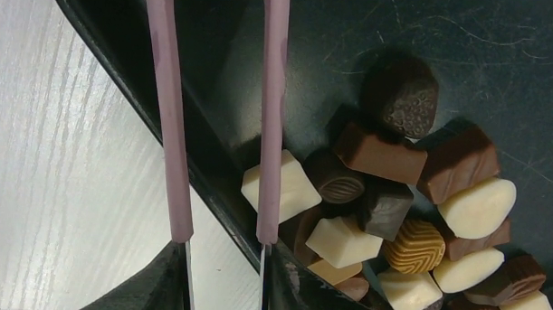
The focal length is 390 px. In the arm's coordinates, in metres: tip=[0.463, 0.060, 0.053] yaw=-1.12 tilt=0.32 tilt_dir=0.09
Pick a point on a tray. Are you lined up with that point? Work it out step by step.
Tray: pixel (506, 34)
Spot straight below the gripper: (222, 213)
Gap right in the image ≈ 0.119 m
Gap up in the image ≈ 0.063 m
Image right, in the arm's axes = (cos(yaw), sin(yaw)) = (cos(-1.12), sin(-1.12)) = (0.436, -0.900)
Image up, in the arm's axes = (-sin(yaw), cos(yaw)) = (0.900, 0.436)
Move = gap right × image right + gap up × image up = 0.119 × (0.436, -0.900) + 0.063 × (0.900, 0.436) = (0.109, -0.080) m
Goal = tip + move = (0.463, 0.060) + (0.109, -0.080) = (0.572, -0.020) m
Length of the move = √(0.109² + (-0.080)²) = 0.135 m
Lined up (within 0.02 m)? 0.135 ≥ 0.02, so no
